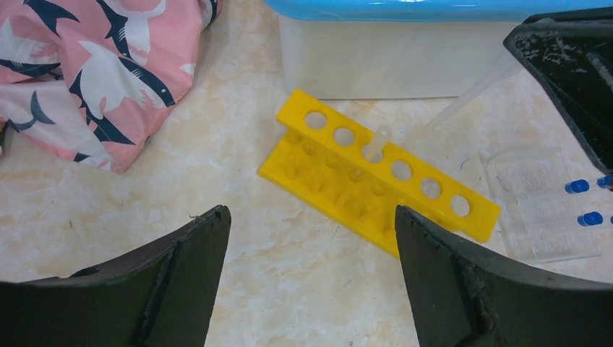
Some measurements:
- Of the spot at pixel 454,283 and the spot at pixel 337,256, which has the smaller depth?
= spot at pixel 454,283
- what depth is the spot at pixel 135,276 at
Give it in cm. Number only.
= 6.9
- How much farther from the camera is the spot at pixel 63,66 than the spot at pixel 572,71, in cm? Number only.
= 18.7
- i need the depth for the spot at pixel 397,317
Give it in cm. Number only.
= 34.2
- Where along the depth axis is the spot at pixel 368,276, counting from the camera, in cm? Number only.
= 35.3
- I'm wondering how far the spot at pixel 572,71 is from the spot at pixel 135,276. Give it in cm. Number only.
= 18.5
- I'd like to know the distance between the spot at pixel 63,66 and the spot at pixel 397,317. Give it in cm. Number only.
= 44.8
